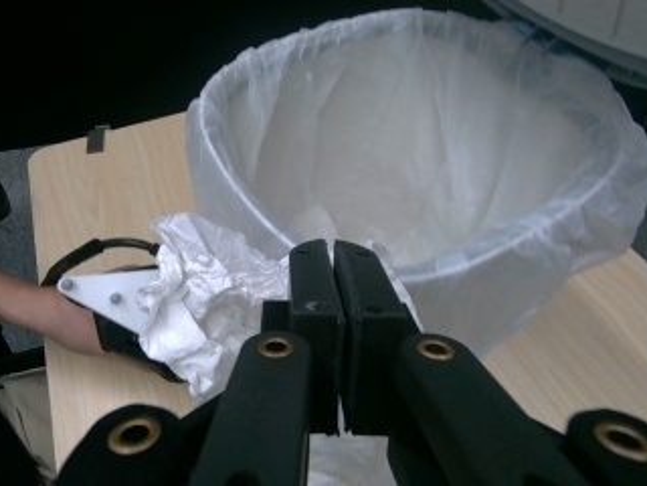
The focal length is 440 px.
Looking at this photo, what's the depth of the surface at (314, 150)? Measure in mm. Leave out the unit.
337

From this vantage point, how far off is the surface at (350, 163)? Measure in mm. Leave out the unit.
382

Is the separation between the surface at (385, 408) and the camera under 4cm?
No

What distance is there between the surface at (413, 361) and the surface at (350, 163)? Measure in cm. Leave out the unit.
32.5

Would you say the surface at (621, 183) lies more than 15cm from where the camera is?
Yes

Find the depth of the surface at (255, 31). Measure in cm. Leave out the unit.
119.9

